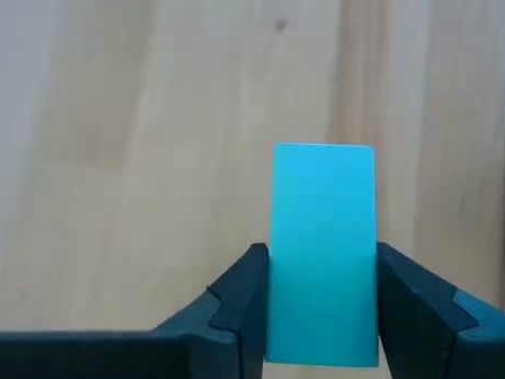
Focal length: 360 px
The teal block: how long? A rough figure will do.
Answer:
60 millimeters.
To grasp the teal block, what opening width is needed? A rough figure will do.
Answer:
29 millimeters.
